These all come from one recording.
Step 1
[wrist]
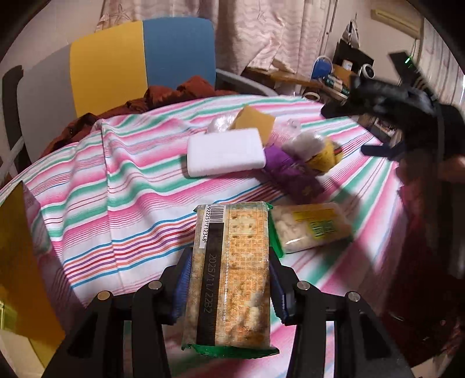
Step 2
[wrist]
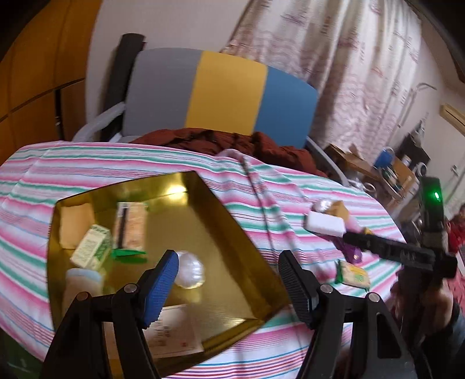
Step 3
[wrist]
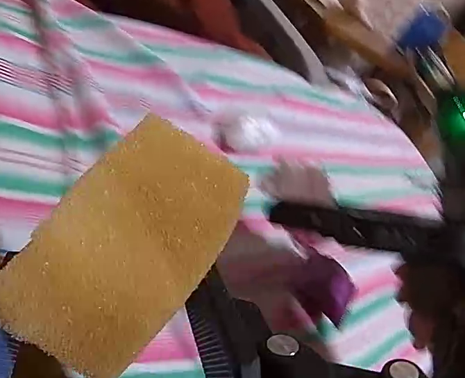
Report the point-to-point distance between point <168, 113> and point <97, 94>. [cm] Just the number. 8.8
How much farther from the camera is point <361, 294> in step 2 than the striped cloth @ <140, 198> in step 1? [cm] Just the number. 8.6
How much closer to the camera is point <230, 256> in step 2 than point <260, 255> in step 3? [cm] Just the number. 8.7
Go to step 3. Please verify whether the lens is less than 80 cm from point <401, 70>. No.
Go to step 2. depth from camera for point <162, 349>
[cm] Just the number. 11.2
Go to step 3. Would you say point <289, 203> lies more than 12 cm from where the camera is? Yes.
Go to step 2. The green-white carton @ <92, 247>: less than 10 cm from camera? No.
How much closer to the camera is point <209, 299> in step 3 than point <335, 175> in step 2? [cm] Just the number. 68.1
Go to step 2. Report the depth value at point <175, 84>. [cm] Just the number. 76.4
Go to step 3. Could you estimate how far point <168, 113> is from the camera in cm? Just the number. 40.2
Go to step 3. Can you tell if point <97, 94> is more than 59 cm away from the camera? No.
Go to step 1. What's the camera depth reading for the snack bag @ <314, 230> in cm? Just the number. 16.3
